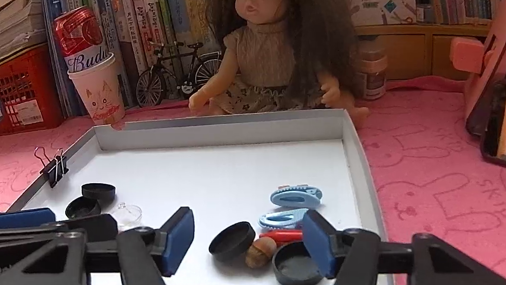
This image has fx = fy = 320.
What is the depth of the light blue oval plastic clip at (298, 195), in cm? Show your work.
Physical size ≈ 3.9 cm
Endpoints: (271, 193), (321, 197)
Size in pixels = sqrt((321 - 271)^2 + (197 - 193)^2) = 50 px
Depth = focal length * physical size / size in pixels = 320 * 3.9 / 50 = 25.0 cm
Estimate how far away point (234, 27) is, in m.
0.407
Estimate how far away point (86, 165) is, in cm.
34.9
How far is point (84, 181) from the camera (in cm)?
31.9
